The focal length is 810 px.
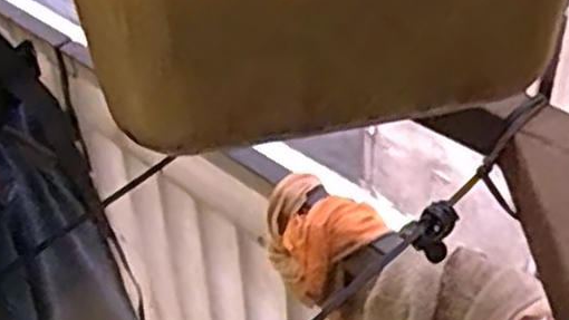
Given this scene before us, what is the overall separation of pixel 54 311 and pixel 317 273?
1.588ft

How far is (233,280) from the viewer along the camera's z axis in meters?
1.288

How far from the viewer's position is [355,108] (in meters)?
0.203

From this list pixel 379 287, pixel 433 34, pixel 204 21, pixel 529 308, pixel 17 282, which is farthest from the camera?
pixel 379 287

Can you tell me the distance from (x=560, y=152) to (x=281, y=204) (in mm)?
570

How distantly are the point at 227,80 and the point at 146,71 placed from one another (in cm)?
1.8

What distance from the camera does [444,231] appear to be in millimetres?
498

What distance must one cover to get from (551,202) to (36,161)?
0.328 m

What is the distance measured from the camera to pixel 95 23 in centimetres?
18.3

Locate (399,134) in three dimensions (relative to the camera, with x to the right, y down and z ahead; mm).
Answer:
(393, -84, 2798)

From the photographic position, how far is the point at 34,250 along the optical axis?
53.0cm

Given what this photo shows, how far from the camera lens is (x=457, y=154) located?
2910mm

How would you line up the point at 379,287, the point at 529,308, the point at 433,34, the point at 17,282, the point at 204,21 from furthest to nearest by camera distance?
the point at 379,287 → the point at 529,308 → the point at 17,282 → the point at 433,34 → the point at 204,21

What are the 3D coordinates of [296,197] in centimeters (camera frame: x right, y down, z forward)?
(1.5, 4.9, 102.9)

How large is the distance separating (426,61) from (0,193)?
36.8 centimetres

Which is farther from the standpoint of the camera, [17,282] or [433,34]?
[17,282]

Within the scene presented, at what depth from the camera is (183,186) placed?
1.272 meters

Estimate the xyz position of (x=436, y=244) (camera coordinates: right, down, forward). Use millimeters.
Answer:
(95, 53, 509)

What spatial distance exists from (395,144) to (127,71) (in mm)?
2755

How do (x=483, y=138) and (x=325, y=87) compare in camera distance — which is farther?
(x=483, y=138)

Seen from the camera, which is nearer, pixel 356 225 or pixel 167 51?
pixel 167 51

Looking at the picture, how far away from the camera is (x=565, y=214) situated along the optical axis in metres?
0.473

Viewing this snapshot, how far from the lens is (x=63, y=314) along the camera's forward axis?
56.8cm
